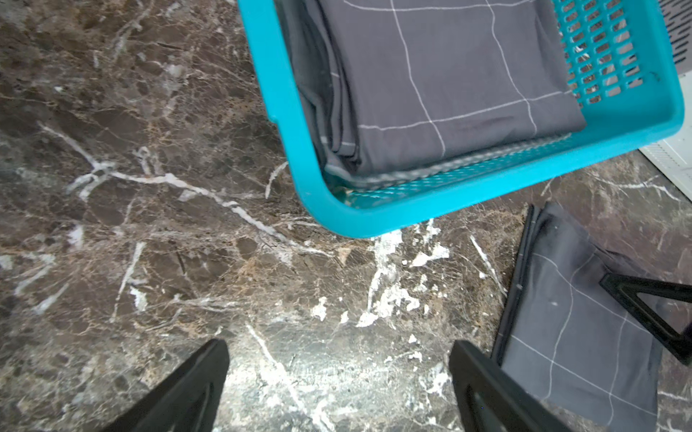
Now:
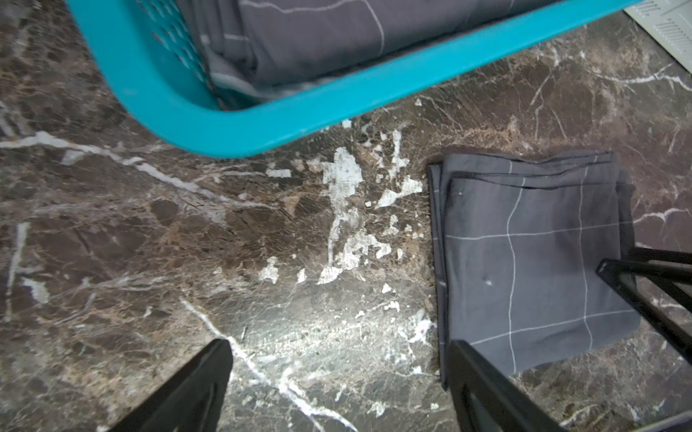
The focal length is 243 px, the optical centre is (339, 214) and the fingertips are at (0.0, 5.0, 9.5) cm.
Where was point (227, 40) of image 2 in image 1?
[343, 145]
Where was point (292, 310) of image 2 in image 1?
[333, 346]
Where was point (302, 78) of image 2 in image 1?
[384, 172]
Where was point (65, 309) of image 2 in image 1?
[156, 319]
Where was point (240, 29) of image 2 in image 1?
[353, 140]
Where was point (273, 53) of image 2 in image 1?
[372, 157]
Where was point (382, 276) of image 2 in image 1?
[410, 327]
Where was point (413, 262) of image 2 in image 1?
[437, 318]
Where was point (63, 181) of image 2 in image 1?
[176, 213]
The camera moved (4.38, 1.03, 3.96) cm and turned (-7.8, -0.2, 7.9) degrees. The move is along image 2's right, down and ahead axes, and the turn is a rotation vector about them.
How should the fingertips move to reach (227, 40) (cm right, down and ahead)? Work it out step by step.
Same point in image 1: (343, 145)
Lens distortion: small
Corrected for the turn = (343, 145) rotated by (7.8, 0.2, -7.9) degrees = (332, 108)
Parallax in x = 332 - 227 = 105 px
Pixels from centre = 332 - 339 = -7 px
Depth = (focal length * move right - pixels from centre * move ahead) / parallax = (243 * 4.38 - (-7) * 3.96) / 105 = (1064.34 - (-27.72)) / 105 = 1092.06 / 105 = 10.4 cm
Right of the camera: about -4.8 cm
Down from the camera: about -7.0 cm
Offset = (right, down, depth) - fingertips = (-4.8, -7.0, 10.4) - (0.0, 5.0, 9.5) = (-4.8, -12.0, 0.9) cm
Would closing now pinch that exact spot? no
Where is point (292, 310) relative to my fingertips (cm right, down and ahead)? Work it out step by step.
Same point in image 1: (333, 346)
Lens distortion: small
Corrected for the turn = (333, 346) rotated by (7.8, 0.2, -7.9) degrees = (349, 306)
Parallax in x = 349 - 292 = 57 px
Pixels from centre = 349 - 339 = 10 px
Depth = (focal length * move right - pixels from centre * move ahead) / parallax = (243 * 4.38 - 10 * 3.96) / 57 = (1064.34 - 39.6) / 57 = 1024.74 / 57 = 18.0 cm
Right of the camera: about -3.5 cm
Down from the camera: about 6.6 cm
Offset = (right, down, depth) - fingertips = (-3.5, 6.6, 18.0) - (0.0, 5.0, 9.5) = (-3.5, 1.6, 8.5) cm
Would closing now pinch that exact spot? no
